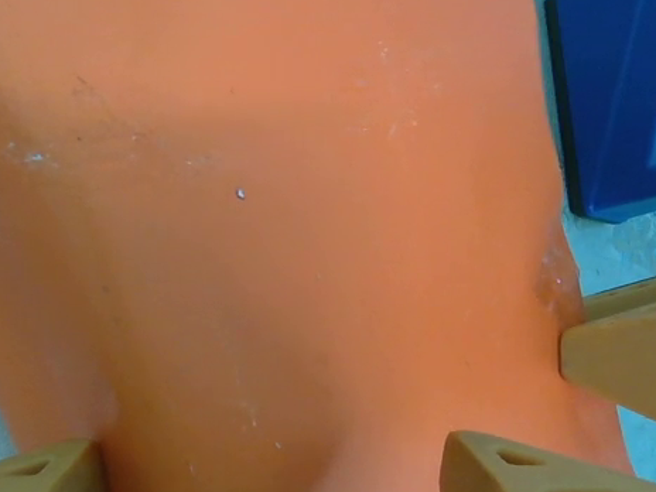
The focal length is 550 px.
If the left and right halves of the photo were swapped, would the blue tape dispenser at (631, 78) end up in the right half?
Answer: no
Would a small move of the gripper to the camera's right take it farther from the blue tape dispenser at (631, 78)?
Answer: no
